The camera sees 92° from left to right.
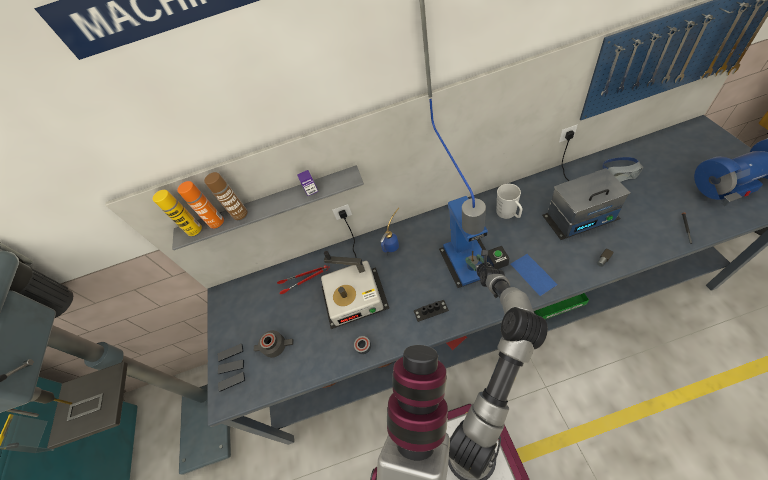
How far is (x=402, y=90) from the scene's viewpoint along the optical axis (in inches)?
57.10

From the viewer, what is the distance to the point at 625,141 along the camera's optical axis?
205.1 cm

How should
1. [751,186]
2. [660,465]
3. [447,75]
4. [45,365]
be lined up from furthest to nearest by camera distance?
[45,365], [660,465], [751,186], [447,75]

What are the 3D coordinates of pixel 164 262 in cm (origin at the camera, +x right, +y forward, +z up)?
(-105.8, 179.2, -10.8)

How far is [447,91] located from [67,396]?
2.128 metres

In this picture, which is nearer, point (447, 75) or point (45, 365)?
point (447, 75)

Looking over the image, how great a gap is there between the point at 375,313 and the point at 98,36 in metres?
1.376

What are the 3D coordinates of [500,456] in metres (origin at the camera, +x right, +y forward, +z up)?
(0.395, 1.260, -0.734)

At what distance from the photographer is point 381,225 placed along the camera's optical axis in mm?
2003

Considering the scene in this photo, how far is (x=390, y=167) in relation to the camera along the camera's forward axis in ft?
5.579

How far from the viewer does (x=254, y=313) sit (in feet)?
6.079

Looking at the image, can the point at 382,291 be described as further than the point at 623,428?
No

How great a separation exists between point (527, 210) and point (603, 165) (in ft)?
1.573

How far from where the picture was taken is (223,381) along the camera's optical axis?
166.6 cm

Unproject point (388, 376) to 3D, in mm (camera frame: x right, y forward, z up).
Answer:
(26, 2178, -800)

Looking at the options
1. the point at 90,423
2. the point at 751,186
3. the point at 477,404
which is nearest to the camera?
the point at 477,404

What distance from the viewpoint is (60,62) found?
106.7 cm

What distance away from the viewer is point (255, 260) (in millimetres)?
1927

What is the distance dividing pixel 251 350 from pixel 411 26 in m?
1.513

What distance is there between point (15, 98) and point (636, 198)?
2.466 metres

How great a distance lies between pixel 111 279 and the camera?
177.8 cm

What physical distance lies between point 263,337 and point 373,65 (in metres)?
1.238
